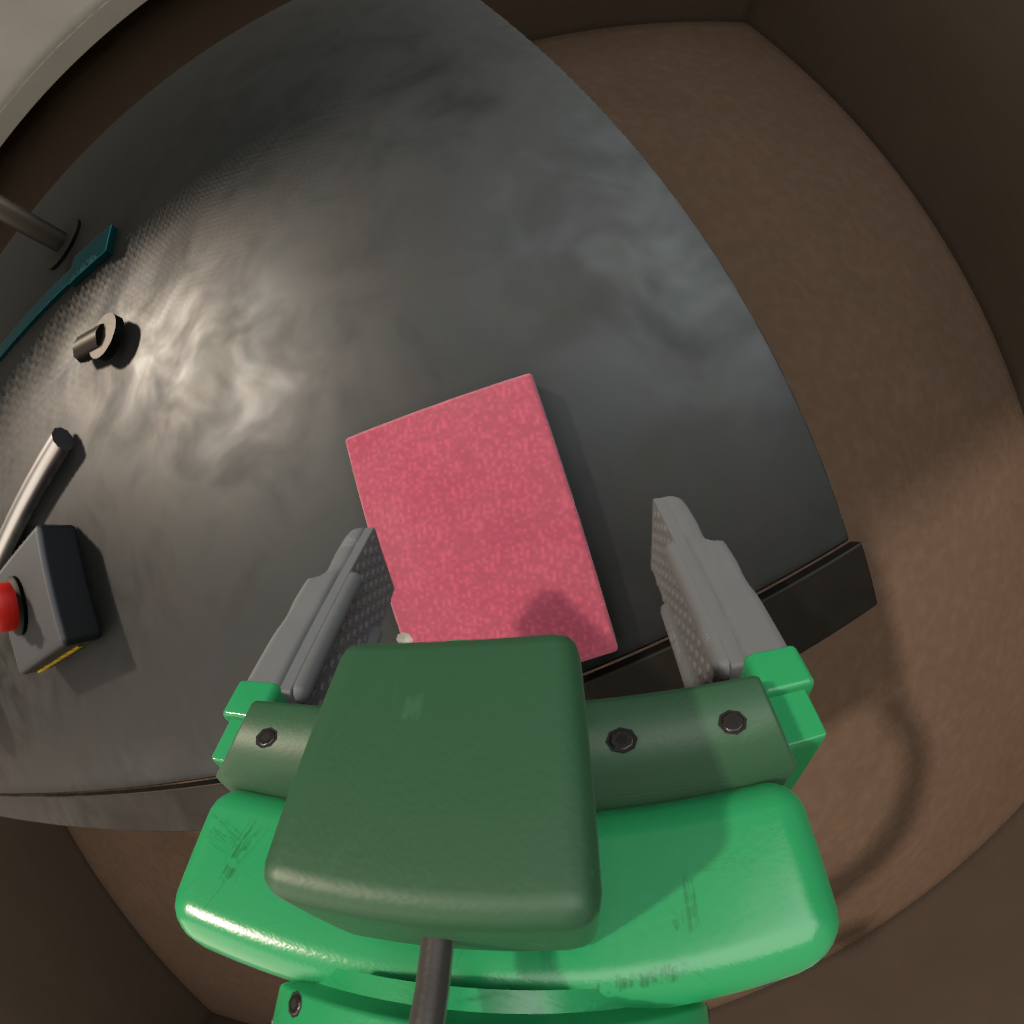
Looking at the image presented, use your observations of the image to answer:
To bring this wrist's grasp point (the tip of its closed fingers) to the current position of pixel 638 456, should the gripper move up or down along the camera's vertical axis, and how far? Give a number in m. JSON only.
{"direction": "up", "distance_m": 0.040}

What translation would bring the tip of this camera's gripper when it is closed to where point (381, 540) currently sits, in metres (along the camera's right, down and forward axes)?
(-0.065, 0.002, 0.060)

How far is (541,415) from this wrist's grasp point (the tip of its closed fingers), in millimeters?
80

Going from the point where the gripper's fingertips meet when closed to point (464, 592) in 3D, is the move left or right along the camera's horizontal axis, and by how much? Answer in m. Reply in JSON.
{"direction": "left", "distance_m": 0.024}

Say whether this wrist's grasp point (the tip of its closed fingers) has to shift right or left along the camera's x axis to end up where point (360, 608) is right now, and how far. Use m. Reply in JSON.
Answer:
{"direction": "left", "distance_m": 0.048}

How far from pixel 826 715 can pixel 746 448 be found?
1.185 meters

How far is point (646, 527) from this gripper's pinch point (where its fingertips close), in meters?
0.094

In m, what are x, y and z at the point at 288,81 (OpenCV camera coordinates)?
(-0.214, -0.413, 0.261)

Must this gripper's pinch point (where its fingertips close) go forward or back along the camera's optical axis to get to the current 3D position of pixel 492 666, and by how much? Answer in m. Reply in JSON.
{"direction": "back", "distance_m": 0.107}

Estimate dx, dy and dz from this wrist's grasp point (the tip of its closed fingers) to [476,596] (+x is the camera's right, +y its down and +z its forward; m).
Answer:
(-0.018, 0.028, 0.055)

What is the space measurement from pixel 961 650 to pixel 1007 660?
348 mm

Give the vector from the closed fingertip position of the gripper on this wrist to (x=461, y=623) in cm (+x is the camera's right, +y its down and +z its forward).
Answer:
(-2.5, 4.1, 5.5)

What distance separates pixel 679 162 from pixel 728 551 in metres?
1.465

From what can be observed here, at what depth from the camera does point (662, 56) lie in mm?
1039

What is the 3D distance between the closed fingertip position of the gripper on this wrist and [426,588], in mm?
75

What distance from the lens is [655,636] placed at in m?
0.222

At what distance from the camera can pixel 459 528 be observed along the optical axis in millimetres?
214

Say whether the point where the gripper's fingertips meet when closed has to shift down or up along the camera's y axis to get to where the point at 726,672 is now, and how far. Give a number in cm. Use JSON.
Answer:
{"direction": "down", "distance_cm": 2.1}

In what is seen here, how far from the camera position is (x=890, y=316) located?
3.136 feet

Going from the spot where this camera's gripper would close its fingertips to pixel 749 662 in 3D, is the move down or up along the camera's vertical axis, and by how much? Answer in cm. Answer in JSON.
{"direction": "down", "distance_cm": 1.8}
